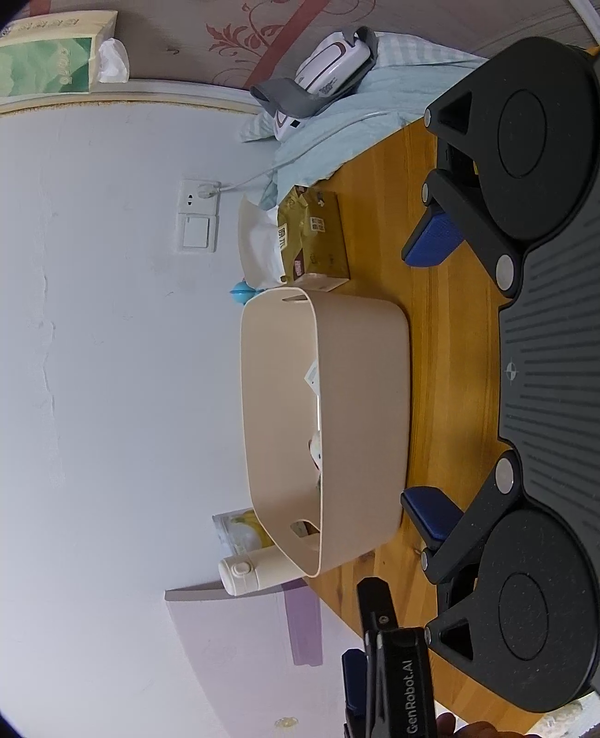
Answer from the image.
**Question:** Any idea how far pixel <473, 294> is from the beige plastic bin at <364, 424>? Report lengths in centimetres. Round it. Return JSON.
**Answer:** {"answer_cm": 15}

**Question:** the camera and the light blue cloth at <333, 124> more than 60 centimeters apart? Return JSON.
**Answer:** {"answer": false}

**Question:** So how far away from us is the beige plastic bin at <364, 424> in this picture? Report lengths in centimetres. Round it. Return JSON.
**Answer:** {"answer_cm": 30}

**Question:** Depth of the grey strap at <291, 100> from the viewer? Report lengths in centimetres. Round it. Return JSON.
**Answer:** {"answer_cm": 45}

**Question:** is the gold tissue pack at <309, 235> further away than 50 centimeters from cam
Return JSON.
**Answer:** {"answer": false}

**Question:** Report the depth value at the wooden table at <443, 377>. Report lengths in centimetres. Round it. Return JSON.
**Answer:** {"answer_cm": 31}

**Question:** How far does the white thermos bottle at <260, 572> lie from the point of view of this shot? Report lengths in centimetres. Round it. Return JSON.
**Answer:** {"answer_cm": 43}

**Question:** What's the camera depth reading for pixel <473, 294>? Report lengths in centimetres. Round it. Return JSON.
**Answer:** {"answer_cm": 27}

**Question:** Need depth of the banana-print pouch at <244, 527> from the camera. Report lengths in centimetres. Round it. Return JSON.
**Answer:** {"answer_cm": 56}

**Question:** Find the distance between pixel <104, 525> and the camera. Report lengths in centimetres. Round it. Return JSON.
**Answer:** {"answer_cm": 58}

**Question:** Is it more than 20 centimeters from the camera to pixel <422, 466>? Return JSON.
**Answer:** {"answer": true}

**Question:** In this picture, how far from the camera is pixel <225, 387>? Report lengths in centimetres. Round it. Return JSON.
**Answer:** {"answer_cm": 72}

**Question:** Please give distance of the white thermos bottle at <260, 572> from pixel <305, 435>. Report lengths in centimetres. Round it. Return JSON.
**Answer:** {"answer_cm": 22}

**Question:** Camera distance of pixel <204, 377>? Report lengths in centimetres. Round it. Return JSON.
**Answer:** {"answer_cm": 69}

